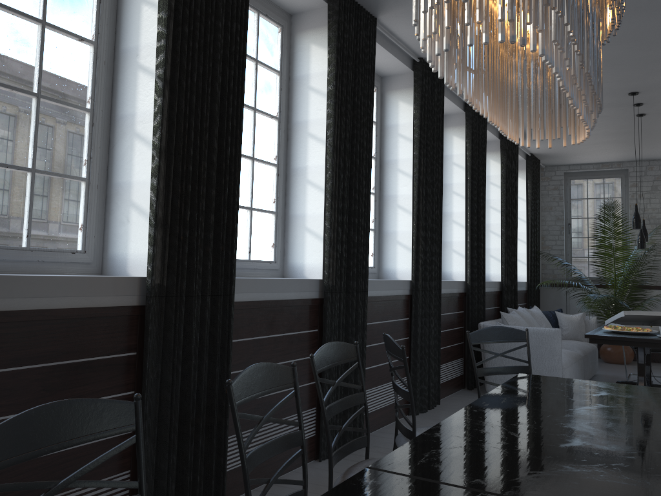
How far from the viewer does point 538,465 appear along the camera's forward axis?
5.52 ft

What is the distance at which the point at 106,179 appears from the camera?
2898 millimetres

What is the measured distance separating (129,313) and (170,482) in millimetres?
821

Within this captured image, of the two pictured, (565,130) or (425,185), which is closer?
(565,130)

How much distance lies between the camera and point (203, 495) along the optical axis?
2.88 m

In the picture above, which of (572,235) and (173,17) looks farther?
(572,235)

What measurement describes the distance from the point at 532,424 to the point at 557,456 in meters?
0.39

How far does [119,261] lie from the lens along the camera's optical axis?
9.20 feet

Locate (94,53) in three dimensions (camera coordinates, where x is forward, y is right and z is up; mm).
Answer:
(2854, -1177, 853)

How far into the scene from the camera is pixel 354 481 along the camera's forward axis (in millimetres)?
1521

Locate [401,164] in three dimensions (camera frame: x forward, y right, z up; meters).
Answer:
(5.46, 0.67, 0.58)

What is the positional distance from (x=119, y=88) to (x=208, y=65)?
0.46 meters

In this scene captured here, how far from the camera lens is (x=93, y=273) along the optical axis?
282 centimetres

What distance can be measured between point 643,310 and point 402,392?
7.80 metres

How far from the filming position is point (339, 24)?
161 inches

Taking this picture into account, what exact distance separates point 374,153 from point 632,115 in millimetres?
3789

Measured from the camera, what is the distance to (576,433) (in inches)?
81.1

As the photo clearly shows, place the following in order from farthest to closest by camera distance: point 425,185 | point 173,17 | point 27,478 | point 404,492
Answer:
point 425,185 > point 173,17 > point 27,478 > point 404,492

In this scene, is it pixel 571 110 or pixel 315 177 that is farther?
pixel 315 177

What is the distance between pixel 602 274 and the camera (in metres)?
9.04

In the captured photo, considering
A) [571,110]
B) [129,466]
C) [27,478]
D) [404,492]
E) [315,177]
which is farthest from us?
[315,177]

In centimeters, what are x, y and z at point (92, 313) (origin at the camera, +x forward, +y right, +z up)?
(242, -101, -37)

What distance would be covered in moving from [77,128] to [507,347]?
4693 millimetres
